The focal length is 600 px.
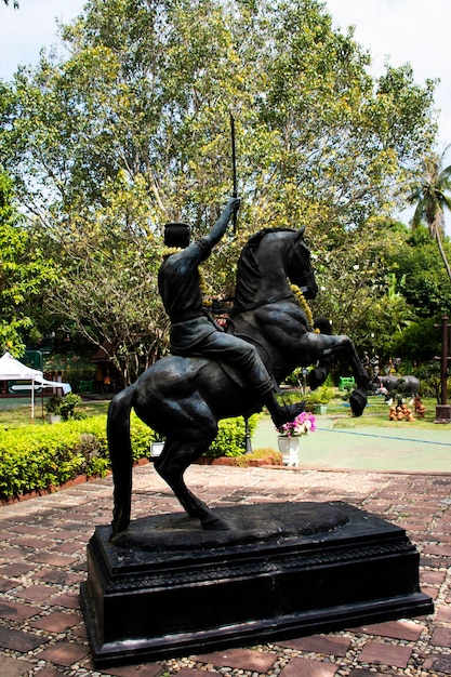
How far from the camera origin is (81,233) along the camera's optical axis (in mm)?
17375

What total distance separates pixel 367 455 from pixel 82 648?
8.47 metres

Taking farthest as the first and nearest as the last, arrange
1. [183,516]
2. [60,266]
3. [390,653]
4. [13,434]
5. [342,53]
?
[342,53]
[60,266]
[13,434]
[183,516]
[390,653]

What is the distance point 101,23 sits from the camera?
18.6m

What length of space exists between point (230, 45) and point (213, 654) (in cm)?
1618

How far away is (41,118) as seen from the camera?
717 inches

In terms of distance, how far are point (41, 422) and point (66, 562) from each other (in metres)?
14.2

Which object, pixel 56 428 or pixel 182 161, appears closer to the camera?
pixel 56 428

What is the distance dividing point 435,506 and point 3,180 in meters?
10.8

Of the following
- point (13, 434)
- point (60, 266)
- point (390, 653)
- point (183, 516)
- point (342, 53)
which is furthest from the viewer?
point (342, 53)

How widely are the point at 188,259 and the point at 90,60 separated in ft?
47.8

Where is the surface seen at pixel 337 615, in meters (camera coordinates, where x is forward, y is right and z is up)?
(4.08, 0.76, -1.88)

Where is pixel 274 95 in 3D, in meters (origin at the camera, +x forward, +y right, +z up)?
(19.05, 1.54, 7.66)

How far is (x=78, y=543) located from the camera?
607 cm

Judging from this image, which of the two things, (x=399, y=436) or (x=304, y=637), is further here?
(x=399, y=436)

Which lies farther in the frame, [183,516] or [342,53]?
[342,53]

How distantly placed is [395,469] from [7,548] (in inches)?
248

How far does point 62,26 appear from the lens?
66.1 feet

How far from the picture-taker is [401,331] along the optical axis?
101 ft

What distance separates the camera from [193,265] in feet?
14.4

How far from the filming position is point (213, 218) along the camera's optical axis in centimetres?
1744

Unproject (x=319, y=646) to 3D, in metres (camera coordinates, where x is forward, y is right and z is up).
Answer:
(3.82, 0.60, -1.95)

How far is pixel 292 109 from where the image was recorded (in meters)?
18.2
